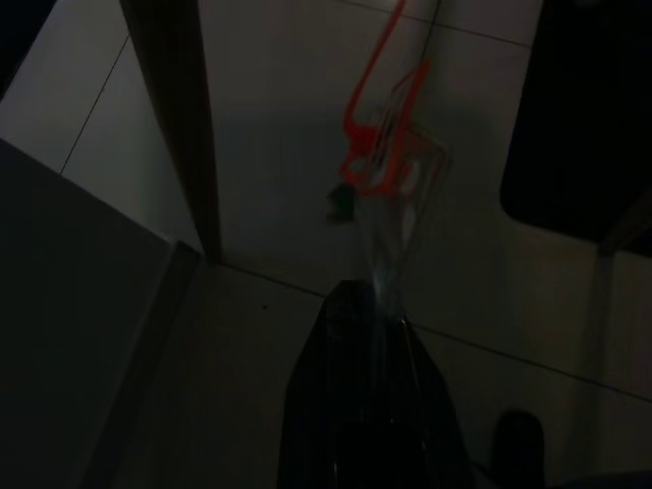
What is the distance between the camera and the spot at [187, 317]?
0.669 metres
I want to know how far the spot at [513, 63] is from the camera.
0.790 metres
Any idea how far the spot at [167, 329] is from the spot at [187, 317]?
0.037 metres
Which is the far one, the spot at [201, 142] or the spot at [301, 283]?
the spot at [301, 283]
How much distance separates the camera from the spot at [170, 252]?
0.616 metres
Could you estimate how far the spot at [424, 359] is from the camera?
0.078 metres
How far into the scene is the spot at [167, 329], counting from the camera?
0.662 metres
